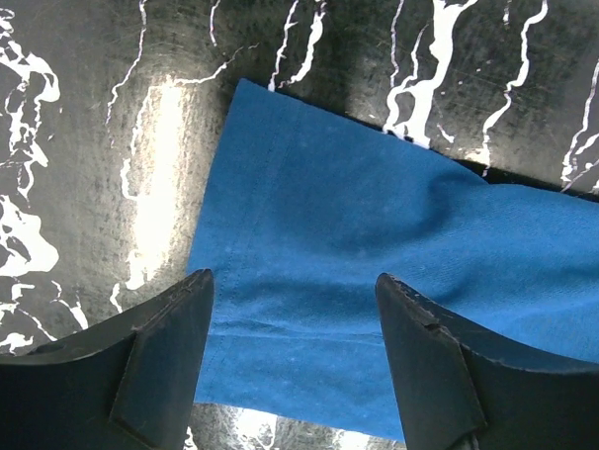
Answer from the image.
From this vantage point, how far off is pixel (346, 365)?

Pixel (346, 365) sits about 225 mm away.

Estimate the camera's range to pixel (48, 37).

Around 146 mm.

Estimate how far pixel (402, 103) lies from pixel (73, 39) in the physical scene.

They're about 133 mm apart.

What's the camera's distance to pixel (73, 39)?

Estimated at 147 mm.

